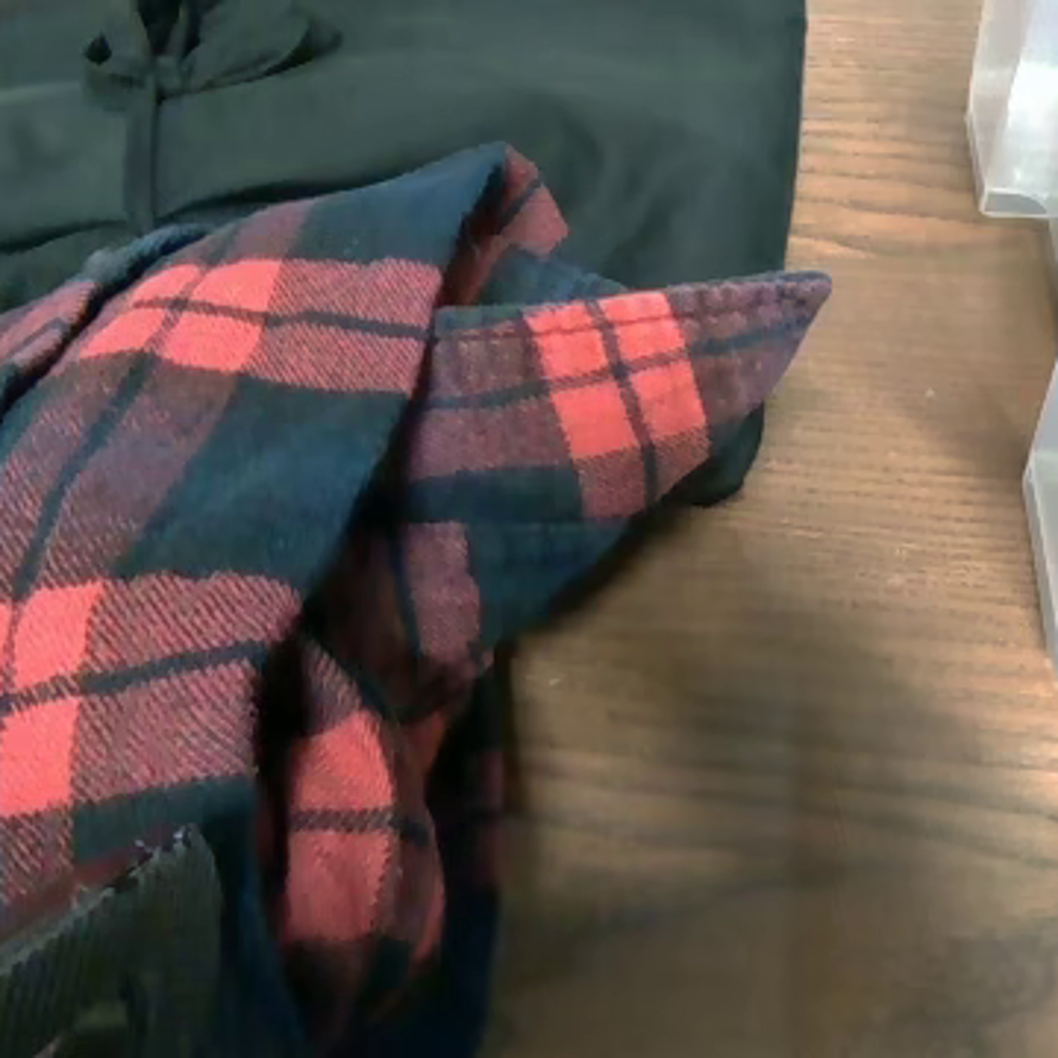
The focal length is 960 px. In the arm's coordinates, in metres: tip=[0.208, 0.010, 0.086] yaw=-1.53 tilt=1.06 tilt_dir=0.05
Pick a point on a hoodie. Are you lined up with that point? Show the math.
Hoodie: at (292, 119)
Spot straight below the gripper: (649, 1015)
Offset right in the picture: about -0.096 m
Offset up in the picture: about 0.201 m
Picture right, in the arm's axes = (cos(yaw), sin(yaw)) = (cos(-1.53), sin(-1.53)) = (0.041, -0.999)
Picture up, in the arm's axes = (-sin(yaw), cos(yaw)) = (0.999, 0.041)
Move = offset right * picture right + offset up * picture up = -0.096 * (0.041, -0.999) + 0.201 * (0.999, 0.041) = (0.197, 0.104) m
Goal = tip + move = (0.208, 0.010) + (0.197, 0.104) = (0.405, 0.114) m
Distance to move = sqrt(0.197^2 + 0.104^2) = 0.223 m
Lined up (within 0.02 m)? 0.223 >= 0.02, so no
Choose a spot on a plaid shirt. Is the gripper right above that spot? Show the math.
Plaid shirt: at (89, 589)
Spot straight below the gripper: (649, 1015)
Offset right in the picture: about -0.070 m
Offset up in the picture: about 0.033 m
Picture right, in the arm's axes = (cos(yaw), sin(yaw)) = (cos(-1.53), sin(-1.53)) = (0.041, -0.999)
Picture up, in the arm's axes = (-sin(yaw), cos(yaw)) = (0.999, 0.041)
Move = offset right * picture right + offset up * picture up = -0.070 * (0.041, -0.999) + 0.033 * (0.999, 0.041) = (0.030, 0.071) m
Goal = tip + move = (0.208, 0.010) + (0.030, 0.071) = (0.238, 0.081) m
Distance to move = sqrt(0.030^2 + 0.071^2) = 0.077 m
Lined up (within 0.02 m)? 0.077 >= 0.02, so no
